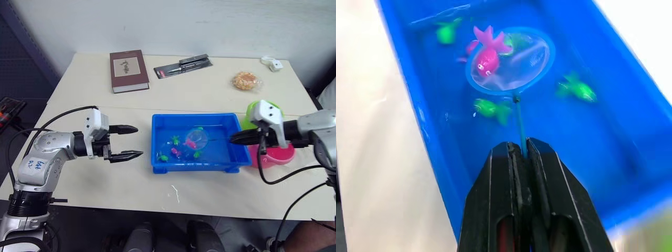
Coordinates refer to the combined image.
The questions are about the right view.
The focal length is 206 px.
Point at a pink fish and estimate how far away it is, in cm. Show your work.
Pixel: (486, 52)
Endpoints: (481, 51), (512, 48)
Apparent size = √((512 - 481)² + (51 - 48)²) = 31 px
Real size ≈ 2.8 cm
Distance from the camera = focal length × real size / apparent size = 206 × 2.8 / 31 = 18.6 cm
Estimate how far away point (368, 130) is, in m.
0.228
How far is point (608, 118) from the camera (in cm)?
20.2
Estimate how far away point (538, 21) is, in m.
0.244
